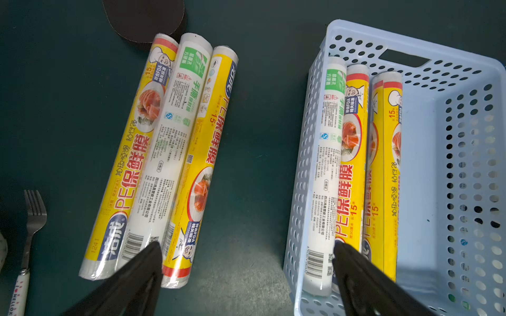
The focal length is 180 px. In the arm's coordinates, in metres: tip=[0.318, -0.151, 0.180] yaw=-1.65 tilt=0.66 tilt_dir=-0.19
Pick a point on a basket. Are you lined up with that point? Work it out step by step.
Basket: at (452, 213)
Where the gripper would land if it went straight down: (241, 213)
Error right in the picture ≈ 0.314 m
Error up in the picture ≈ -0.003 m
Picture right, in the arm's axes = (cos(yaw), sin(yaw)) = (cos(-1.65), sin(-1.65)) = (-0.079, -0.997)
Picture up, in the arm's axes = (-sin(yaw), cos(yaw)) = (0.997, -0.079)
Move = error right × picture right + error up × picture up = 0.314 × (-0.079, -0.997) + (-0.003) × (0.997, -0.079) = (-0.028, -0.313) m
Goal = tip + move = (0.318, -0.151) + (-0.028, -0.313) = (0.290, -0.464) m
Length of the move = √((-0.028)² + (-0.313)²) = 0.314 m
Lined up (within 0.02 m)? 0.314 ≥ 0.02, so no
